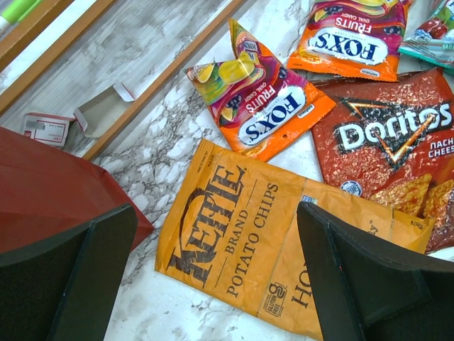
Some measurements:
| closest to fingertips between the bag near (229, 239) and the red snack pack near (385, 142) | The bag. |
